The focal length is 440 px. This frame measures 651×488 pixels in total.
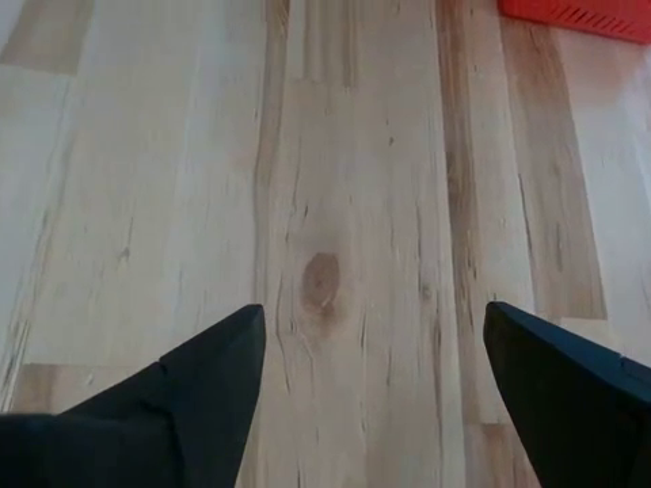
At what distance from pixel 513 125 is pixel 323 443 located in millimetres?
198

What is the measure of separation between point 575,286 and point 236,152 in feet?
0.607

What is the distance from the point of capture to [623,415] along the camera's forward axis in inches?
2.38

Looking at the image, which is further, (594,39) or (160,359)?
(594,39)

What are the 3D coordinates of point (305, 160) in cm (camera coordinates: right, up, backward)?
(-0.9, 4.1, -21.4)

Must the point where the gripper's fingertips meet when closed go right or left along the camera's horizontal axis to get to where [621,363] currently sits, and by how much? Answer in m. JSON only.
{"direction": "right", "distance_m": 0.034}

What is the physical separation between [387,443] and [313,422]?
0.032 meters

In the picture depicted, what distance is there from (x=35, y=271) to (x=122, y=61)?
10.5 cm

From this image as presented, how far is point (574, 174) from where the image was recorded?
9.71 inches

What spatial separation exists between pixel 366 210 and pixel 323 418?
3.77 inches

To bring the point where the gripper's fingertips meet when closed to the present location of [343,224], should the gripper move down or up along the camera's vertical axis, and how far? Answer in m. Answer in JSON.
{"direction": "up", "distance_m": 0.028}

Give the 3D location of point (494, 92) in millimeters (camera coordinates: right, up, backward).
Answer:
(99, 89, -253)

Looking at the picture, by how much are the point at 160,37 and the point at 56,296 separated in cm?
13.2

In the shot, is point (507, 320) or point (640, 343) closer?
point (507, 320)

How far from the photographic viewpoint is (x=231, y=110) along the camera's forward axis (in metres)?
0.214

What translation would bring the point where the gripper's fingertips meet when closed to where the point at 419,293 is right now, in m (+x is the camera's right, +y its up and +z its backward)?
(0.029, -0.005, -0.096)

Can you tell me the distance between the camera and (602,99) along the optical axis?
10.63 inches

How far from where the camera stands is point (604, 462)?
0.213 feet

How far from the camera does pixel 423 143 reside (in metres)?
0.231

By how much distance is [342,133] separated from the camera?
0.732 ft

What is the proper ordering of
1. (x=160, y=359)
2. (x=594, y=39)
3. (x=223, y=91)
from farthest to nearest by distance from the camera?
(x=594, y=39)
(x=223, y=91)
(x=160, y=359)

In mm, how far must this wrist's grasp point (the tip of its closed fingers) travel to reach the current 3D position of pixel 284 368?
87

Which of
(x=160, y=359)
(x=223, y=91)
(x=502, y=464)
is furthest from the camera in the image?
(x=223, y=91)

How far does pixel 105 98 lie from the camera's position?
20.3 centimetres

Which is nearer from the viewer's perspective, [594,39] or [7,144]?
[7,144]

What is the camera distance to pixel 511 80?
0.848 ft

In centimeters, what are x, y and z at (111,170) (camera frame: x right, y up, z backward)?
(-9.3, 3.2, -19.4)
